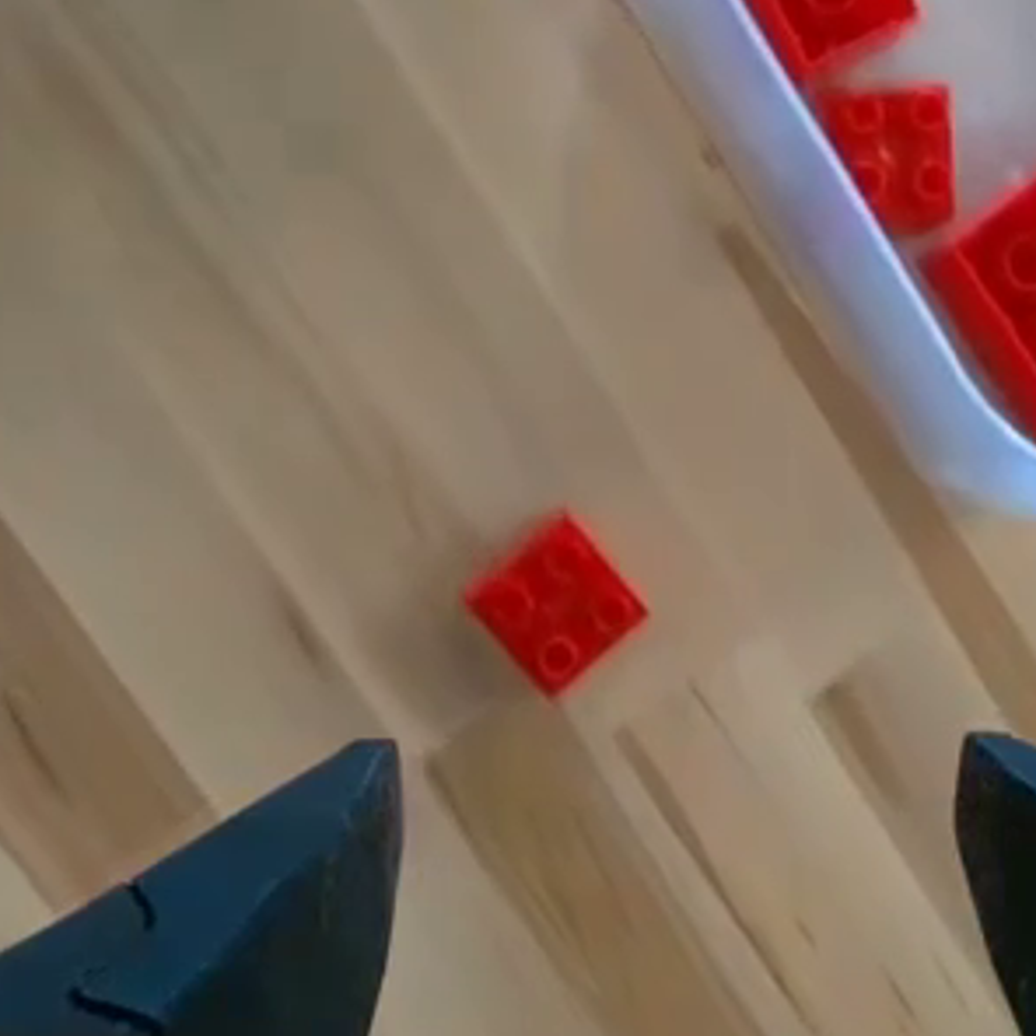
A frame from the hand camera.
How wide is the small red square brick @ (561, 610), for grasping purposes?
33 millimeters.
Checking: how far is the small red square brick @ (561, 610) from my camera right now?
266 millimeters.
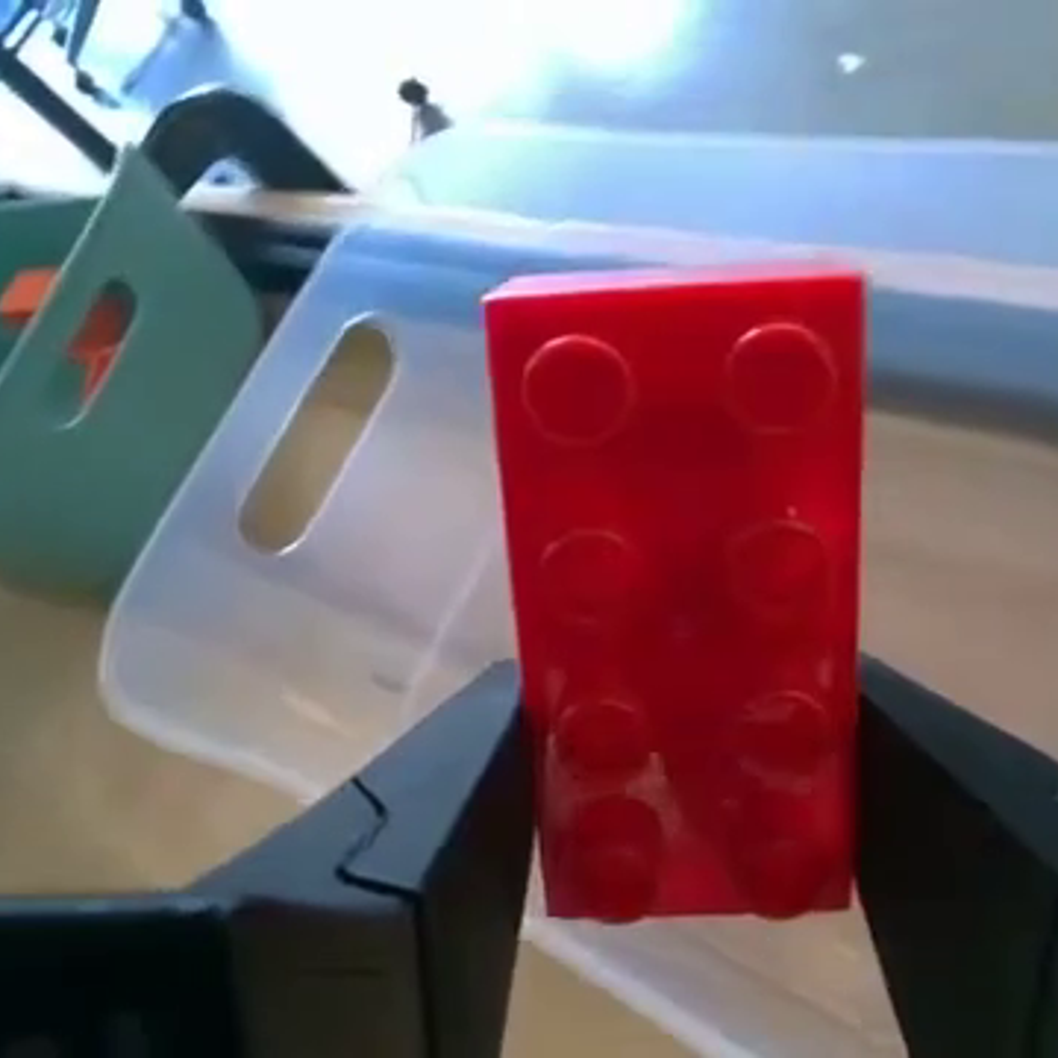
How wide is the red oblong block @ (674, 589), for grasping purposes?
31 millimeters.
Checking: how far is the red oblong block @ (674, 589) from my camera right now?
86 millimeters.
